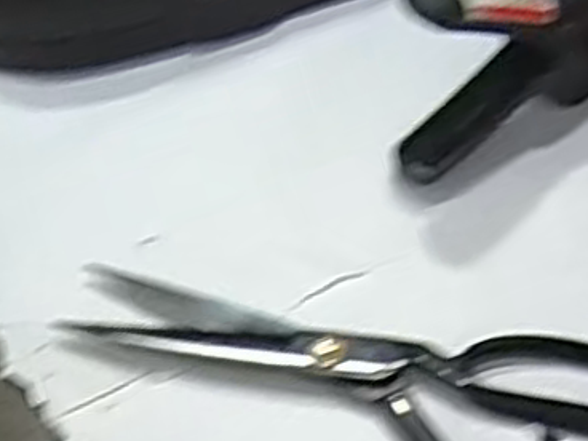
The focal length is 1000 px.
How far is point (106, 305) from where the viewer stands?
17.71 inches

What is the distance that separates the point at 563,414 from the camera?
40.6 centimetres

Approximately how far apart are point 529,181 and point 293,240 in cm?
11.8

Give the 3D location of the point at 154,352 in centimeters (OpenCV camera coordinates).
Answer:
(-6.2, 5.8, 43.6)

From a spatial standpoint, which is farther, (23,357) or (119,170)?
(119,170)

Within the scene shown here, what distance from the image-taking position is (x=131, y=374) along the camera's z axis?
0.430m

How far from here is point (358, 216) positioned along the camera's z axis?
478 millimetres

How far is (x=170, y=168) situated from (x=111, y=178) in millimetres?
30

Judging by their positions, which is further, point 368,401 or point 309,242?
point 309,242

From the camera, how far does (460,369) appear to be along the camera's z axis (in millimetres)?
415

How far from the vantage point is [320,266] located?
462 mm

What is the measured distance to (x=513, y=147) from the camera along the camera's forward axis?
501mm

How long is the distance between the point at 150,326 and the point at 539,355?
16.7 centimetres

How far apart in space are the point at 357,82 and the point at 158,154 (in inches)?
4.22

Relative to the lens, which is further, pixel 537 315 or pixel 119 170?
pixel 119 170

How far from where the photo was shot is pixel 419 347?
0.422m

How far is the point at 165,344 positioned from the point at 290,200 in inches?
3.86

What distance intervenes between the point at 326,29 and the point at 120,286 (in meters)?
0.185

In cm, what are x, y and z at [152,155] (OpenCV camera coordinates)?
(-7.2, -3.3, 50.7)

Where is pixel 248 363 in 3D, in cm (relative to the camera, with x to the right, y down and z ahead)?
(-2.0, 6.1, 42.6)

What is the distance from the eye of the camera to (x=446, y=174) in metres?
0.489
